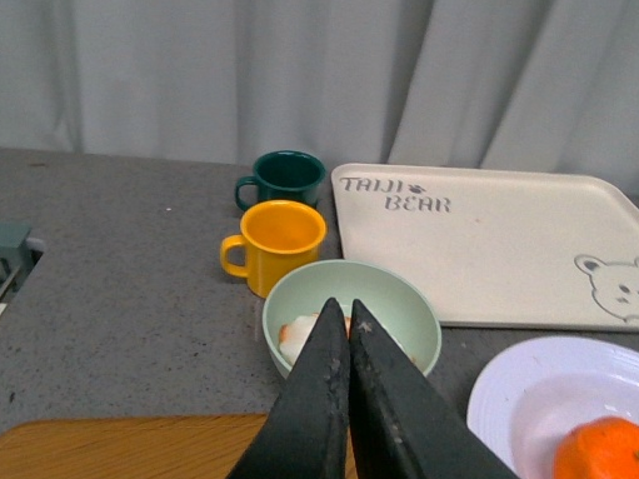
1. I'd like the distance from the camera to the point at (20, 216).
21.3 inches
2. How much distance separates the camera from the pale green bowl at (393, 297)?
17.0 inches
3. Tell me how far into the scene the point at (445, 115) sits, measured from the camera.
24.8 inches
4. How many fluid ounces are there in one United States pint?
There are 16 fluid ounces in one United States pint.
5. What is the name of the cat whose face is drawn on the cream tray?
The face drawn on the tray is that of a bear, not a cat.
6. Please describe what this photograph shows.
A dark gripper reaches over a grey speckled surface holding two mugs, a bowl with something inside it, a cream tray, a plate bearing a rounded object, and a brown board, with a pale curtain behind them.
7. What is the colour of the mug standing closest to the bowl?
Yellow-orange
